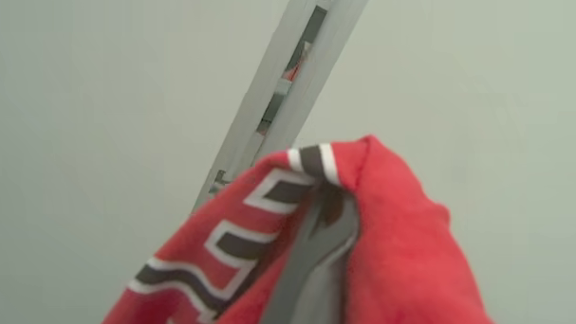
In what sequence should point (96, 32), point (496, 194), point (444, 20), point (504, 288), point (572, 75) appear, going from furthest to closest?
point (504, 288) > point (496, 194) > point (572, 75) > point (444, 20) > point (96, 32)

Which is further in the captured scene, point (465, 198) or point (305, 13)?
point (465, 198)

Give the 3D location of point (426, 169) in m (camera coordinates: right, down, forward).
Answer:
(0.213, 0.012, 0.694)

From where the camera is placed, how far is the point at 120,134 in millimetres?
584

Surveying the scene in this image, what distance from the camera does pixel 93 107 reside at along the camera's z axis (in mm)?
564

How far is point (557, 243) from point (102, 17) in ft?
2.70

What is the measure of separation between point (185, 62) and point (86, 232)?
25.4 cm

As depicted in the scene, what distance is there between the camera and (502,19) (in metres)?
0.61

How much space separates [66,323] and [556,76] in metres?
0.80

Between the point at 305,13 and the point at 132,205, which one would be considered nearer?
the point at 305,13

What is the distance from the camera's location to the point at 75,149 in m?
0.58

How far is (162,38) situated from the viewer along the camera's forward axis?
545 mm

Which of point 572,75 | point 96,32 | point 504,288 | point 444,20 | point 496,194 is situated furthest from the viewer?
point 504,288

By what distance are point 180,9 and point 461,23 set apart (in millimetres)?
367

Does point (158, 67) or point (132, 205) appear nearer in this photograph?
point (158, 67)

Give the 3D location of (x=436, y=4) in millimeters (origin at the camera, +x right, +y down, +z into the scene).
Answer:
(198, -210, 587)

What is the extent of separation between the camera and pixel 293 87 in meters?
0.61

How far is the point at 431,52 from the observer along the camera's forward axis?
2.028 feet

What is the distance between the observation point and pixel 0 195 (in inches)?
22.97

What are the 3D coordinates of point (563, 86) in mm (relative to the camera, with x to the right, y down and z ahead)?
(436, -118, 681)

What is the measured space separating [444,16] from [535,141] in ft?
0.92

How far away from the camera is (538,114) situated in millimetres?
693

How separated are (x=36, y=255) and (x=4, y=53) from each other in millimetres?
255
